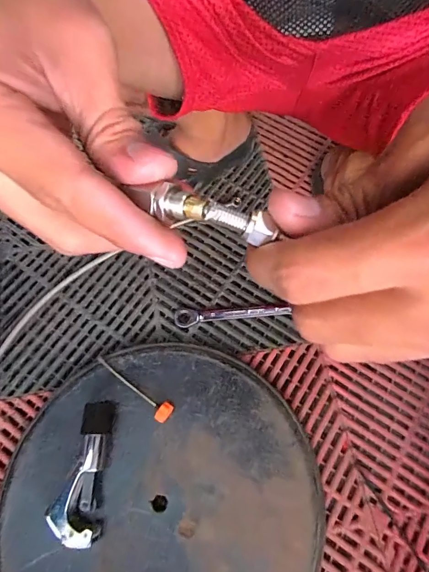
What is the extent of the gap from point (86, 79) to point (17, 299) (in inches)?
17.11

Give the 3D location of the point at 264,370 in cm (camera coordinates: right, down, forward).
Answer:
(6.2, 10.5, 45.5)

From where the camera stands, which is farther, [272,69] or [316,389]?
[316,389]

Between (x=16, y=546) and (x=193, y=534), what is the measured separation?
0.174 metres

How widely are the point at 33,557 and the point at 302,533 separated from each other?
0.869ft

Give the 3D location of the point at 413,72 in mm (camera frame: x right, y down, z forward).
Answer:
(158, -170, 288)

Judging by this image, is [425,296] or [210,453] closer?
[425,296]

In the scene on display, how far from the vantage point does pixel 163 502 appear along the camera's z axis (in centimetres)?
38.1

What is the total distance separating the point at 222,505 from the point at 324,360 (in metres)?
0.200

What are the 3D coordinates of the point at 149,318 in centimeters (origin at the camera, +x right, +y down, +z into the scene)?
(-8.6, 4.3, 48.0)

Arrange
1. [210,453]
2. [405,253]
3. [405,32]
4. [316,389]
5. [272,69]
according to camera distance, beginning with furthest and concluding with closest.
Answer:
[316,389]
[210,453]
[272,69]
[405,32]
[405,253]

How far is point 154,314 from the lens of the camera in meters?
0.481

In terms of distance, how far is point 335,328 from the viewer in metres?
0.115

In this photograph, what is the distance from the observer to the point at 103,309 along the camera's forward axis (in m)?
0.483

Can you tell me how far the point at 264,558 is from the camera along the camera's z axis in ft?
1.187

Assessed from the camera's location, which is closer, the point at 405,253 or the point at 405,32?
the point at 405,253

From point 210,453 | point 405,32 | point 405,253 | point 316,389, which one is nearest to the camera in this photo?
point 405,253

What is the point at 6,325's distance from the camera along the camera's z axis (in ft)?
1.536

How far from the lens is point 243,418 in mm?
411

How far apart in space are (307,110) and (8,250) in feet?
1.402

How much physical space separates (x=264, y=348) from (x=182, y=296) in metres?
0.126

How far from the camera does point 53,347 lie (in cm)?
46.1

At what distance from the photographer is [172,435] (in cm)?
40.2
